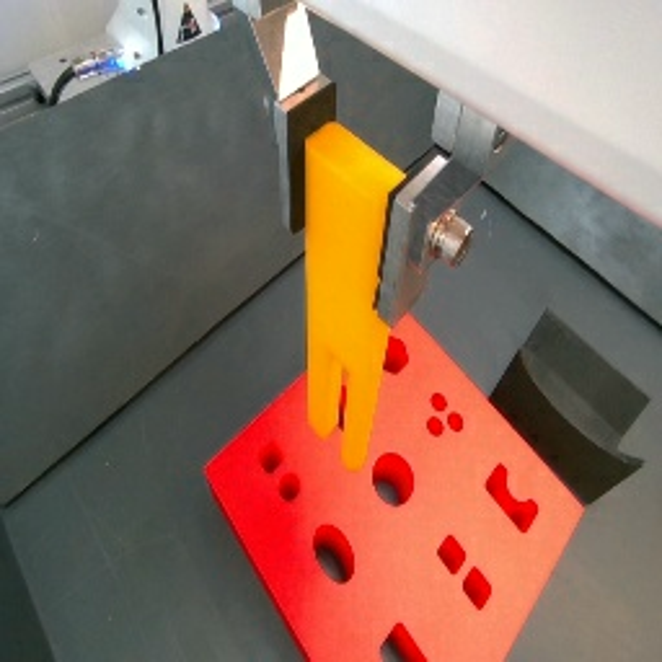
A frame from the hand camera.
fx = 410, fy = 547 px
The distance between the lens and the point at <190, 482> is 37.6 centimeters.
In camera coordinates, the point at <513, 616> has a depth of 29.8 centimeters.
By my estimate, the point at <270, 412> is 36.1 centimeters from the camera.
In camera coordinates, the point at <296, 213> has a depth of 15.2 centimeters.
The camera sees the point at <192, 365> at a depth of 43.1 centimeters.
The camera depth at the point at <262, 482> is 33.2 centimeters.
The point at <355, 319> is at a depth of 16.3 centimeters.
